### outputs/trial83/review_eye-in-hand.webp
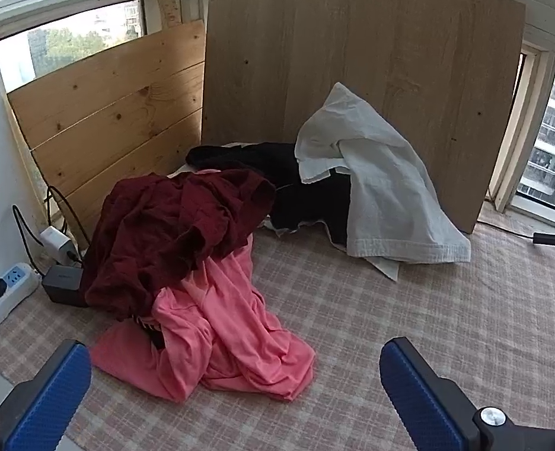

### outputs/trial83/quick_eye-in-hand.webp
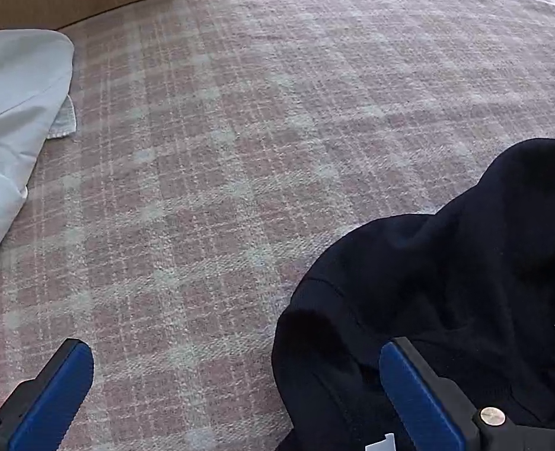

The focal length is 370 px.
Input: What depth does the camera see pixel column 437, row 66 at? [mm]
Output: 264 mm
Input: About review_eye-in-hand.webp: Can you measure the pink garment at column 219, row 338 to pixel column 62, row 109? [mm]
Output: 411 mm
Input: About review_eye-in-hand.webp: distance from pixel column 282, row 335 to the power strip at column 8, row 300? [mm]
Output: 395 mm
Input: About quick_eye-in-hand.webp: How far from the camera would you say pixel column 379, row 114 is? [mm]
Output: 235 mm
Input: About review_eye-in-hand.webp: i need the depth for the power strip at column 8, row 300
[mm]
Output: 416 mm
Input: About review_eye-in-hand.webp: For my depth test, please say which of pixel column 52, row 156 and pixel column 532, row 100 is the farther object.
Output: Pixel column 532, row 100
